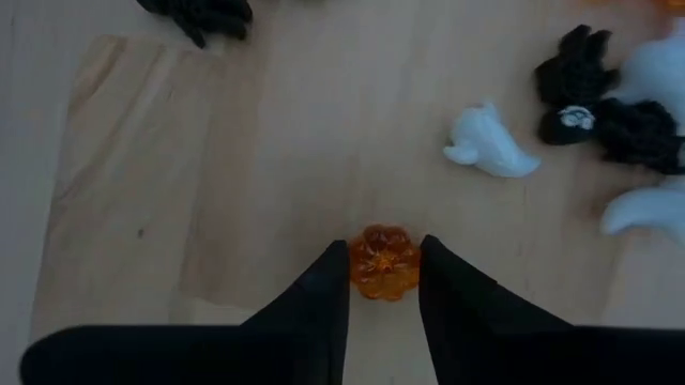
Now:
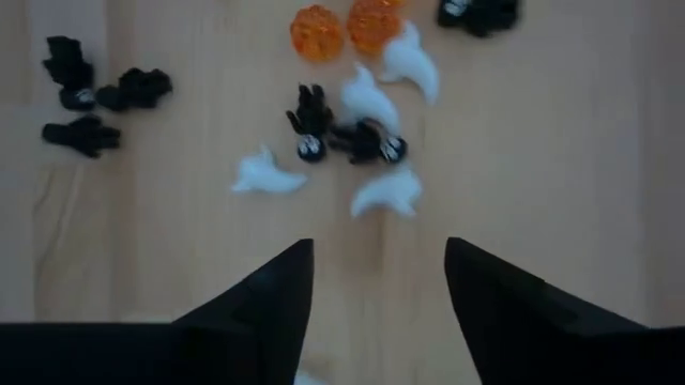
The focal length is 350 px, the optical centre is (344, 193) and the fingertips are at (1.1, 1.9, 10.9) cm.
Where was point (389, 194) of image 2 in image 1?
[673, 217]
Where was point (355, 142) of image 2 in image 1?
[631, 132]
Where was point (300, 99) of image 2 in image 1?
[566, 48]
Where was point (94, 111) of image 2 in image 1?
out of view
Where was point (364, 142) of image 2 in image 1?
[654, 136]
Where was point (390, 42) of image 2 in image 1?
out of view
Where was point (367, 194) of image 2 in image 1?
[637, 209]
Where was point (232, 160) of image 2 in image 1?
[438, 110]
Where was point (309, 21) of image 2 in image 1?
out of view
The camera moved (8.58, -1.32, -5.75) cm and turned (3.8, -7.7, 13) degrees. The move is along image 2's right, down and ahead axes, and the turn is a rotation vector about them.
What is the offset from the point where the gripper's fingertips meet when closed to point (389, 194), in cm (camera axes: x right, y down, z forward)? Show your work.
Same point in image 1: (673, 217)
Lens distortion: small
Corrected for the turn = (673, 217) rotated by (-3.8, 7.7, -13) degrees = (774, 153)
Parallax in x = 774 − 389 = 385 px
Pixels from centre = 774 − 344 = 430 px
Depth = (focal length × move right − pixels from centre × move ahead) ÷ parallax = (350 × 8.58 − 430 × (-5.75)) ÷ 385 = (3003 − (-2472.5)) ÷ 385 = 5475.5 ÷ 385 = 14.2 cm
Right of the camera = (x − centre x) × depth ÷ focal length = (389 − 344) × 14.2 ÷ 350 = 1.8 cm
Down from the camera = (y − centre y) × depth ÷ focal length = (194 − 193) × 14.2 ÷ 350 = 0.0 cm
Offset = (right, down, depth) − fingertips = (1.8, 0.0, 14.2) − (1.1, 1.9, 10.9) = (0.7, -1.9, 3.3) cm
Between the fingers? no
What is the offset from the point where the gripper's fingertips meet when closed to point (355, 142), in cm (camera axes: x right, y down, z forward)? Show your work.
Same point in image 1: (631, 132)
Lens distortion: small
Corrected for the turn = (631, 132) rotated by (-3.8, 7.7, -13) degrees = (691, 74)
Parallax in x = 691 − 355 = 336 px
Pixels from centre = 691 − 344 = 347 px
Depth = (focal length × move right − pixels from centre × move ahead) ÷ parallax = (350 × 8.58 − 347 × (-5.75)) ÷ 336 = (3003 − (-1995.25)) ÷ 336 = 4998.25 ÷ 336 = 14.9 cm
Right of the camera = (x − centre x) × depth ÷ focal length = (355 − 344) × 14.9 ÷ 350 = 0.5 cm
Down from the camera = (y − centre y) × depth ÷ focal length = (142 − 193) × 14.9 ÷ 350 = -2.2 cm
Offset = (right, down, depth) − fingertips = (0.5, -2.2, 14.9) − (1.1, 1.9, 10.9) = (-0.6, -4.1, 4.0) cm
Between the fingers? no
